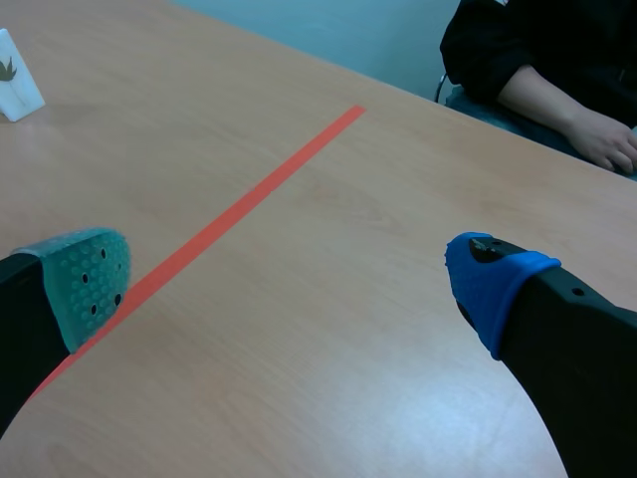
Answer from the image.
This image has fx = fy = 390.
Q1. does the spot at pixel (474, 214) sit further than 80 cm away from the lens
Reply YES or NO.
A1. NO

Q2. The spot at pixel (404, 316) is how far from the spot at pixel (11, 296)? Answer in cm.
A2. 31.4 cm

Q3. What distance separates the spot at pixel (11, 296) from the camera? Answer in cm.
A3. 7.6 cm

